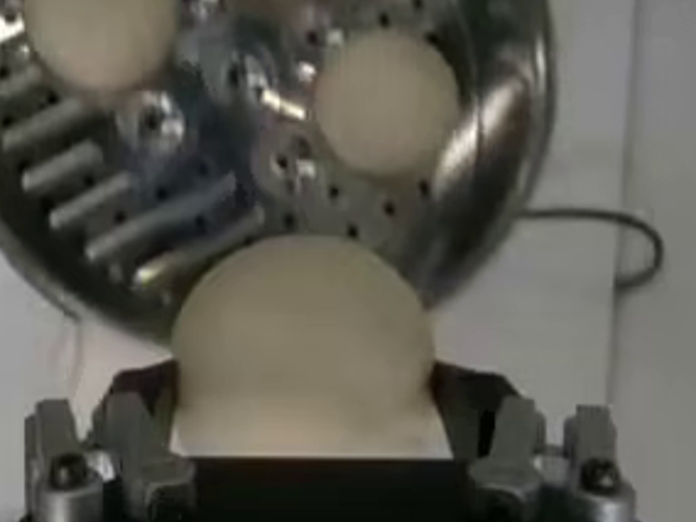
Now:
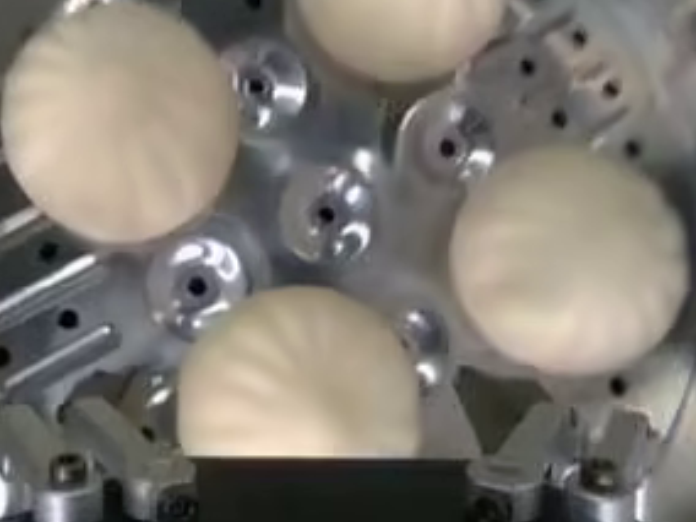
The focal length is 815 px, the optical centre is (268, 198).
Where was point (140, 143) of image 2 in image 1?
[118, 19]
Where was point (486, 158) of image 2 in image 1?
[338, 39]
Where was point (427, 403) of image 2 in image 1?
[303, 198]
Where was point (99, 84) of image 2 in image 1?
out of view
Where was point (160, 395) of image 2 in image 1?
[130, 189]
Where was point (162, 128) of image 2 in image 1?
[131, 10]
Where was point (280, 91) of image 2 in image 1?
[202, 0]
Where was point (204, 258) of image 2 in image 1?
[156, 105]
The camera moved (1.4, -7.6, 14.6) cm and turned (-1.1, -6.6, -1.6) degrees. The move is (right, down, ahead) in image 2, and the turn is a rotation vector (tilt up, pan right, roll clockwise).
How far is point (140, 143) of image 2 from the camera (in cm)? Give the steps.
Match in image 1: (118, 19)
Lens distortion: small
With the camera's turn undone = (118, 19) rotated by (1.1, 6.6, 1.6) degrees = (218, 2)
Parallax in y = 2 - 143 = -141 px
Pixels from centre = 2 - 198 = -196 px
Depth = (focal length * move down - pixels from centre * move ahead) / parallax = (815 * (-7.6) - (-196) * 14.6) / (-141) = (-6194 - (-2861.6)) / (-141) = -3332.4 / (-141) = 23.6 cm
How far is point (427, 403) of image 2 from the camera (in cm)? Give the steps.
Match in image 1: (303, 198)
Lens distortion: small
With the camera's turn undone = (303, 198) rotated by (1.1, 6.6, 1.6) degrees = (398, 185)
Parallax in y = 185 - 403 = -218 px
Pixels from centre = 185 - 198 = -13 px
Depth = (focal length * move down - pixels from centre * move ahead) / parallax = (815 * (-7.6) - (-13) * 14.6) / (-218) = (-6194 - (-189.8)) / (-218) = -6004.2 / (-218) = 27.5 cm
